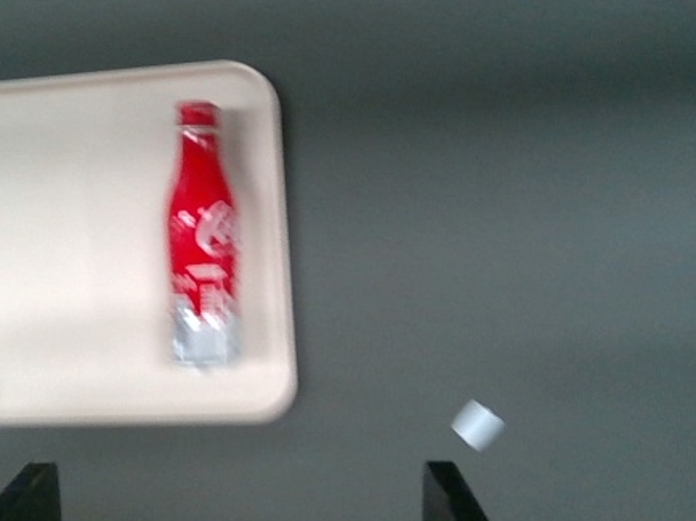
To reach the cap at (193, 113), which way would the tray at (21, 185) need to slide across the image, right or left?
Right
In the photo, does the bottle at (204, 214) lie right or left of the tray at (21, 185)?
Right
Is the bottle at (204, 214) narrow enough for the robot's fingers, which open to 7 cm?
Yes
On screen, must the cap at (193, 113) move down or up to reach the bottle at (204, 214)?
Down
